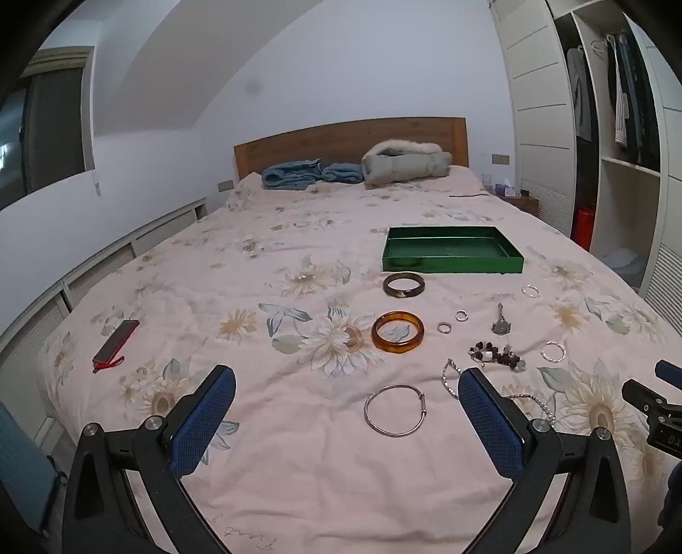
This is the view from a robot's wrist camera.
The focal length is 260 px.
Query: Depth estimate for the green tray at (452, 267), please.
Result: Approx. 1.6 feet.
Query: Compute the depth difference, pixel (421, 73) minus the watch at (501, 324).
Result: Approx. 3.6 feet.
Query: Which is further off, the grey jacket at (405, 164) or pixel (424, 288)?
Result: The grey jacket at (405, 164).
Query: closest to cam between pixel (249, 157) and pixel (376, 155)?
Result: Pixel (376, 155).
